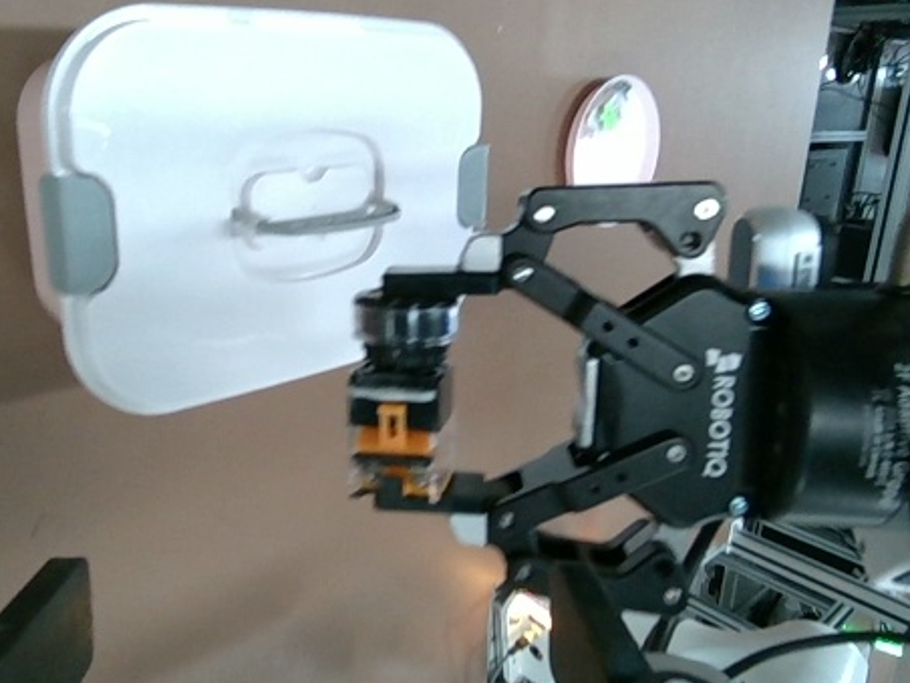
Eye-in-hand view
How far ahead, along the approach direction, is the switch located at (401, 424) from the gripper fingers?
about 2.8 in
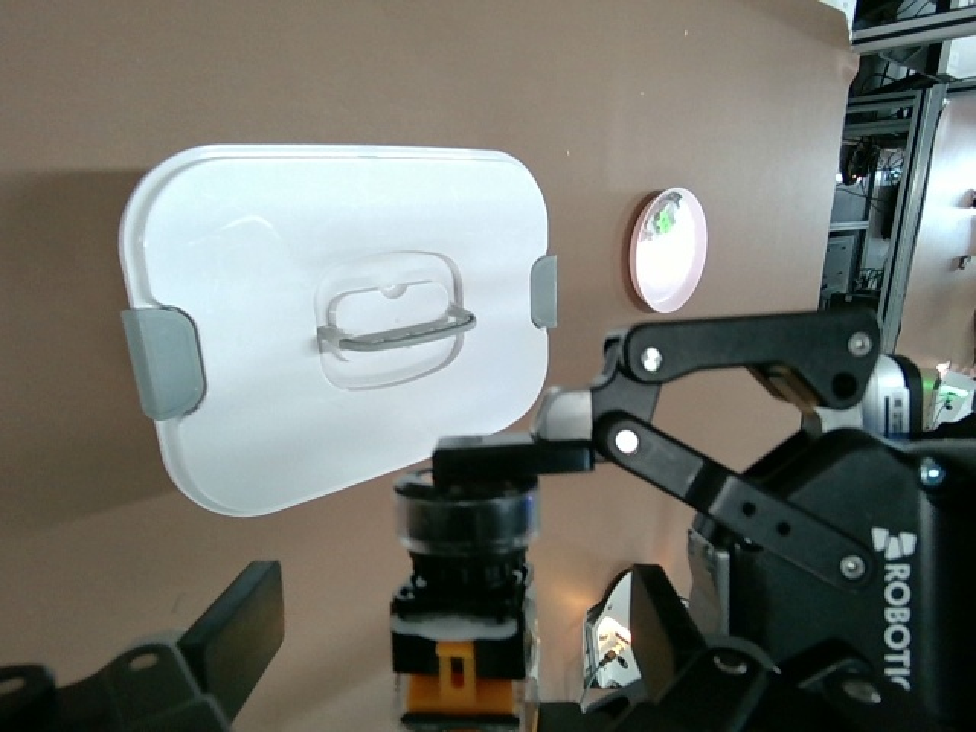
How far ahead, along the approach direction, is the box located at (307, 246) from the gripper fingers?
about 8.8 in
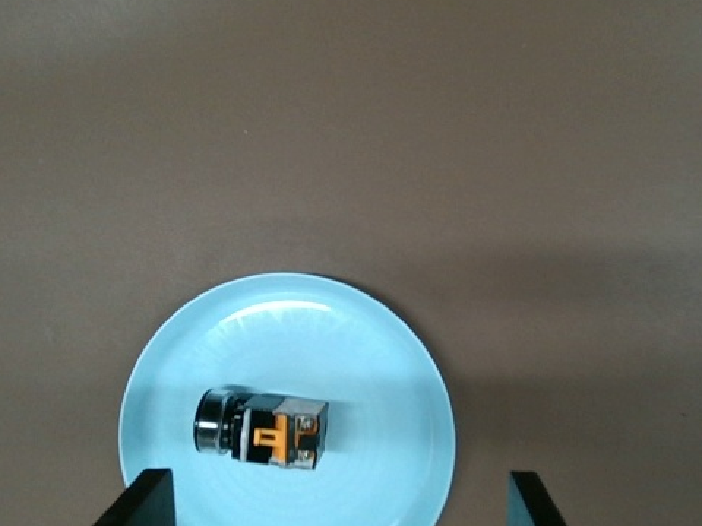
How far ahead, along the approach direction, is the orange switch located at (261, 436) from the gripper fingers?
about 4.9 in
